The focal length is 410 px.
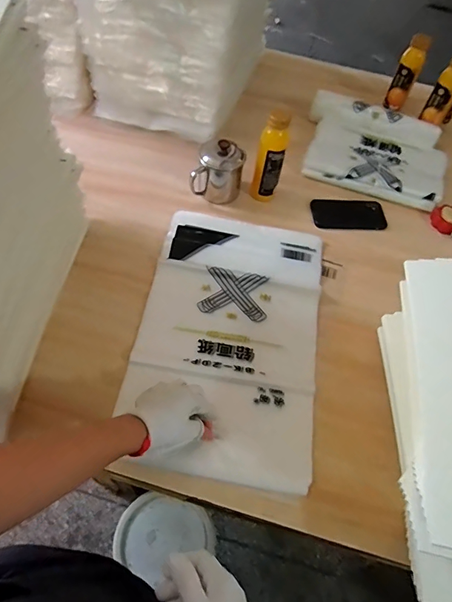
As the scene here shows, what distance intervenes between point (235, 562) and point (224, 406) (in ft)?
2.602

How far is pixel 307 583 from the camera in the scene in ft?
3.639

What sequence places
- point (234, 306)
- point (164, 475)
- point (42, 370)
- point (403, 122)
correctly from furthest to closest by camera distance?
point (403, 122) > point (234, 306) > point (42, 370) > point (164, 475)

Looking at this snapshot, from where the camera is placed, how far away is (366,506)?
1.745ft

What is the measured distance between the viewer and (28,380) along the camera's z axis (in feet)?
1.901

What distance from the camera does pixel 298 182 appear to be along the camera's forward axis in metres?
0.866

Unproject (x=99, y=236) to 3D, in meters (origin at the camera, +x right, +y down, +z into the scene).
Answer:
(-0.228, -0.115, 0.733)

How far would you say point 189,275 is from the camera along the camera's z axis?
707 millimetres

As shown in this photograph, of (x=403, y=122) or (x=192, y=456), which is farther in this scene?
(x=403, y=122)

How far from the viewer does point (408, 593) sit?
3.722 feet

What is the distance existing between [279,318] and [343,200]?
12.79 inches

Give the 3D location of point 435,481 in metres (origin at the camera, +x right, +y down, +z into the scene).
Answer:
(0.216, 0.186, 0.417)

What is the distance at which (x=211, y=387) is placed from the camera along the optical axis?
59.7 centimetres

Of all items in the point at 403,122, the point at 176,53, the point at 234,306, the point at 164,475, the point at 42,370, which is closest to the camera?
the point at 164,475

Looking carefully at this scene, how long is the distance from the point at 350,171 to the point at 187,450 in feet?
2.123

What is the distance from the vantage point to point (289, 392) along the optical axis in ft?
1.993

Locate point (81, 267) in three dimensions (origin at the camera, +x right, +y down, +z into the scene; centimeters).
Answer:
(-24.8, -5.6, 69.7)

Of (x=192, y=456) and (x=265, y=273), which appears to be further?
(x=265, y=273)

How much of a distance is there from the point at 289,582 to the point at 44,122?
123.3 centimetres

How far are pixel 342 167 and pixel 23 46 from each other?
0.623 meters

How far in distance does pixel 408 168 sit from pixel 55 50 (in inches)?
29.62

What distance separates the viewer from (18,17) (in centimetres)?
44.7

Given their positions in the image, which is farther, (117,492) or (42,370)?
(117,492)
